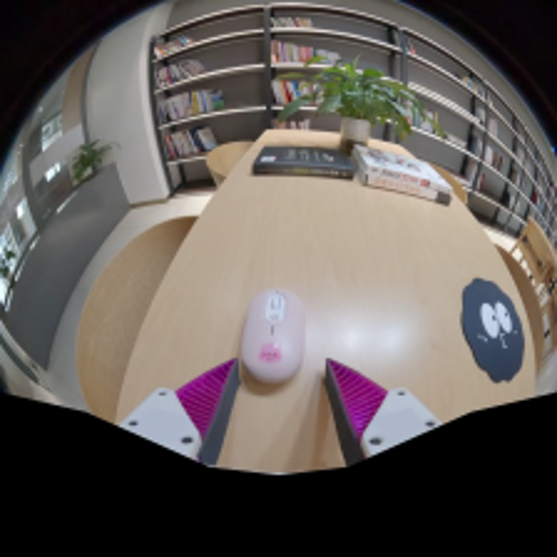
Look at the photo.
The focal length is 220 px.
- more distant of the point at x=138, y=423 / the point at x=287, y=232: The point at x=287, y=232.
- farther of the point at x=160, y=237 and the point at x=421, y=267: The point at x=160, y=237.
- the point at x=369, y=314 z-depth: 24 cm.
- depth difference (the point at x=252, y=98 farther than the point at x=123, y=277): 114 cm.
